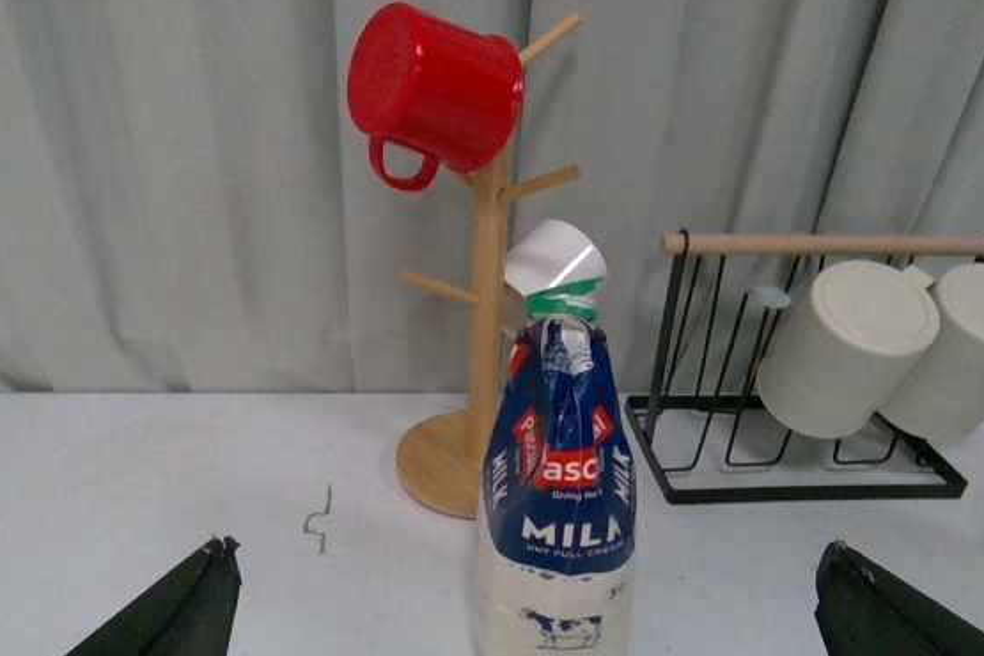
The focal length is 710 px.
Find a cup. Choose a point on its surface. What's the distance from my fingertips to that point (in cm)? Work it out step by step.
Where the fingertips would meet: pixel (512, 547), depth ≈ 10.2 cm
Cup: pixel (437, 89), depth ≈ 34.5 cm
Forward = object depth - fingertip depth = 34.5 - 10.2 = 24.3 cm
Right of the fingertips ≈ -1.5 cm
Down from the fingertips ≈ -17.2 cm
Total distance = √(forward² + right² + down²) = √(24.3² + (-1.5)² + (-17.2)²) = 29.8 cm
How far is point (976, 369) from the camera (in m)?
0.432
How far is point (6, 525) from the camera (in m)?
0.483
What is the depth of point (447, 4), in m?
0.437
